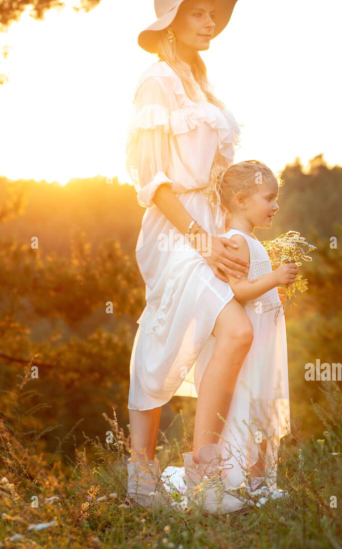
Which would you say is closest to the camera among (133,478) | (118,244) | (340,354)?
(133,478)

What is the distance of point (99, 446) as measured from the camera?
332 centimetres

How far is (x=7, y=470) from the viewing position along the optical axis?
3370mm

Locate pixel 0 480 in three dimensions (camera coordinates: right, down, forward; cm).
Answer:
(-62, 75, 259)

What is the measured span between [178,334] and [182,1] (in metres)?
1.47

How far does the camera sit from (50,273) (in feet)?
26.7

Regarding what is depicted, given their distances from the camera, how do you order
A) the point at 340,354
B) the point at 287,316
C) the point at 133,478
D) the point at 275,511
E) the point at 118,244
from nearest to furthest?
the point at 275,511, the point at 133,478, the point at 118,244, the point at 340,354, the point at 287,316

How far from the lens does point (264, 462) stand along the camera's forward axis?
293 cm

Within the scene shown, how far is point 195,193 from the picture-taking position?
314 centimetres

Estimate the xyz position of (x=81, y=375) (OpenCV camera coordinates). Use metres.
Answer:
(-1.04, 1.18, 8.28)

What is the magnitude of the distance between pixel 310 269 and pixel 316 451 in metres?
11.3

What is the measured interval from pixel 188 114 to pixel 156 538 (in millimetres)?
1751

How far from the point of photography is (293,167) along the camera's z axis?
33.2m

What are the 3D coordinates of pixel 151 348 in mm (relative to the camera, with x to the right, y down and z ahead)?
(-85, 324, 3108)

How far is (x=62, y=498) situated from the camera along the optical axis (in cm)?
287

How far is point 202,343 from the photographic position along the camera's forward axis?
2.88 metres

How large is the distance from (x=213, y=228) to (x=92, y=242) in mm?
7926

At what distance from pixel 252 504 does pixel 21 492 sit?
118 centimetres

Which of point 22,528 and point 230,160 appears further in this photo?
point 230,160

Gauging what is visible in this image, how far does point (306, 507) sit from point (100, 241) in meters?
8.02

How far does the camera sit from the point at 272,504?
2.56m

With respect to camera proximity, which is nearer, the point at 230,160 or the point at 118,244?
the point at 230,160

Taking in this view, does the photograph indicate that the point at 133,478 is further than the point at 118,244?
No
